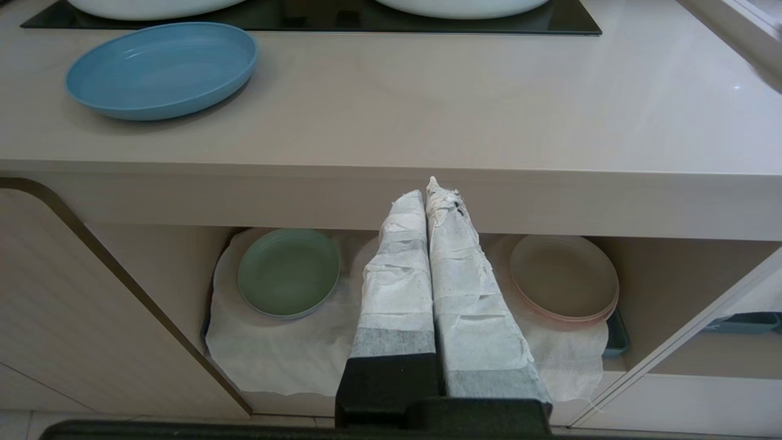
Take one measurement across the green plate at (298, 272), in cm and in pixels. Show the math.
Actual span ≈ 19.3 cm
Edge pixels: (238, 270), (339, 275)
Span in the image = sqrt((339 - 238)^2 + (275 - 270)^2) = 101 px
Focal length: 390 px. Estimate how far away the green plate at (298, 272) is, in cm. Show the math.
Depth = focal length * actual span / span in the image = 390 * 19.3 / 101 = 74.5 cm
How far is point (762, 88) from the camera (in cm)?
41.4
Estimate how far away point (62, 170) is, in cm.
34.5
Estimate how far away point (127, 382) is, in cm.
77.4
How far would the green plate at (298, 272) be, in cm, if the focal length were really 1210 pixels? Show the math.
Depth = focal length * actual span / span in the image = 1210 * 19.3 / 101 = 231.2 cm
